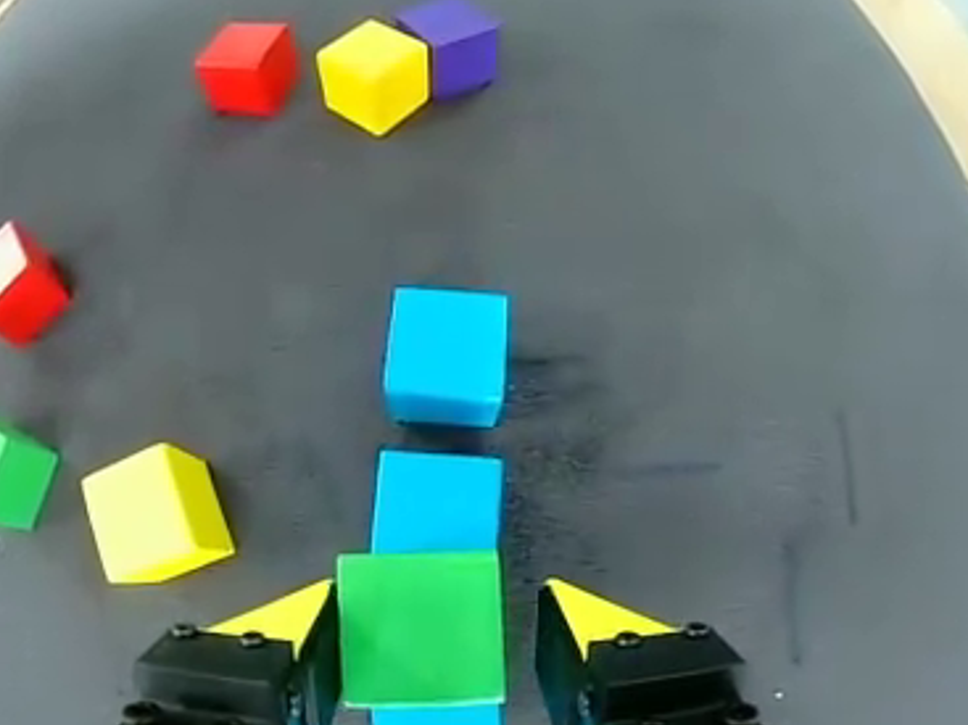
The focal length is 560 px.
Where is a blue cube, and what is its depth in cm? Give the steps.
Position in the image: (447, 354)
Edge pixels: (387, 354), (505, 360)
Span in the image = sqrt((505 - 387)^2 + (360 - 354)^2) = 118 px
Real span: about 3.0 cm
Distance = focal length * real span / span in the image = 560 * 3.0 / 118 = 14.2 cm
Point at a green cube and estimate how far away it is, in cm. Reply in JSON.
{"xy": [418, 615], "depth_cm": 9.4}
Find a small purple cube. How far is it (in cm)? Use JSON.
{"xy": [462, 38], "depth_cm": 18.1}
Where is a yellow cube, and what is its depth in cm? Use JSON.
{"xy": [375, 69], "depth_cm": 17.3}
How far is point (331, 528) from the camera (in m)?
0.15
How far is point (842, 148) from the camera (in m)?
0.21
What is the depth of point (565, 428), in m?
0.17
